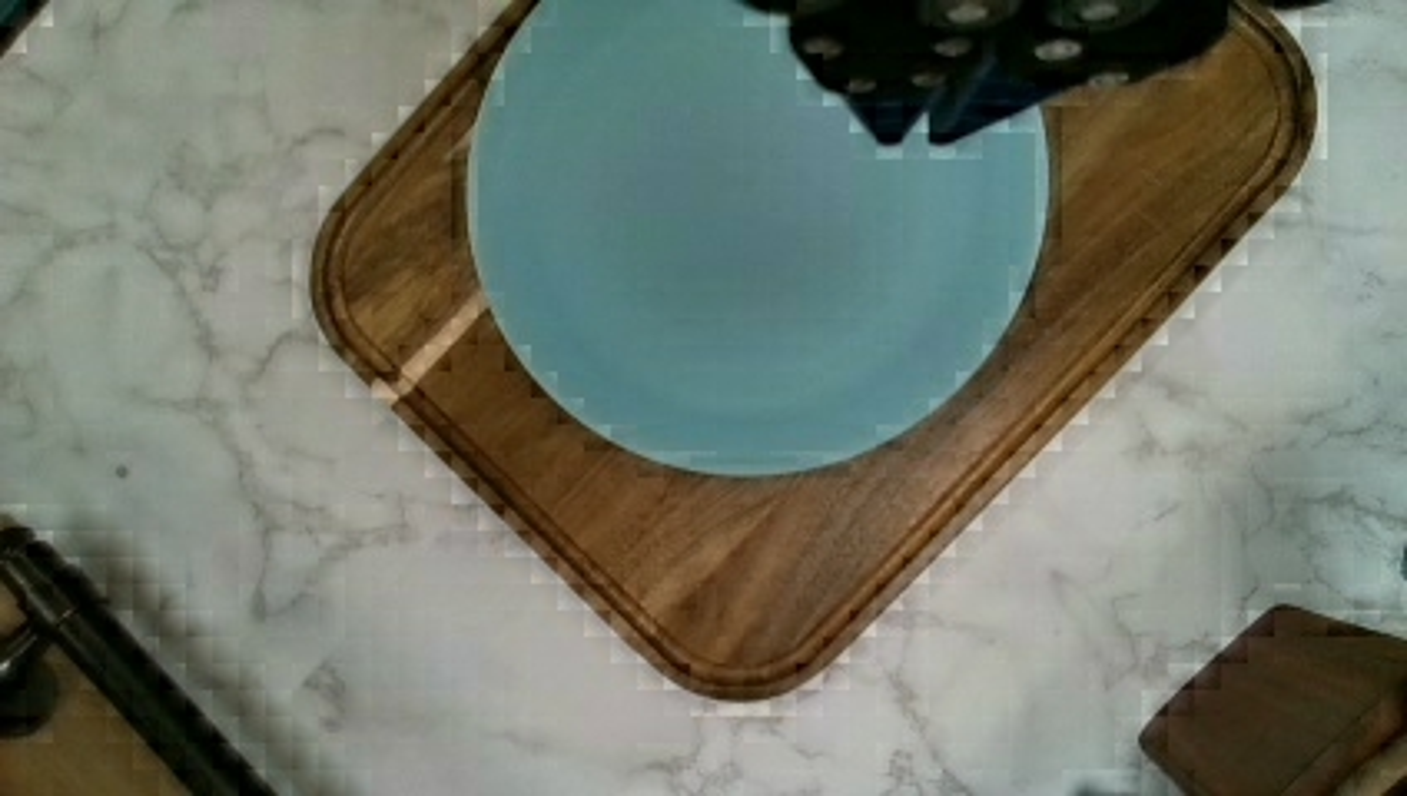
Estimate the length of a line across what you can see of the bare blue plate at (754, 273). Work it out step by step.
True size ~ 24.6 cm
Edge pixels: (473, 150), (993, 342)
Size in pixels = sqrt((993 - 473)**2 + (342 - 150)**2) = 554 px
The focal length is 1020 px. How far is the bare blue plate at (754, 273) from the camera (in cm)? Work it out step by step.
Depth = focal length * true size / size in pixels = 1020 * 24.6 / 554 = 45.3 cm
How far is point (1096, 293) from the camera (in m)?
0.449
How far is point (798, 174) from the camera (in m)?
0.462
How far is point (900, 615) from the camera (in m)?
0.463
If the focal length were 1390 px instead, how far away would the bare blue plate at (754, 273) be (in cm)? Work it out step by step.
Depth = focal length * true size / size in pixels = 1390 * 24.6 / 554 = 61.7 cm
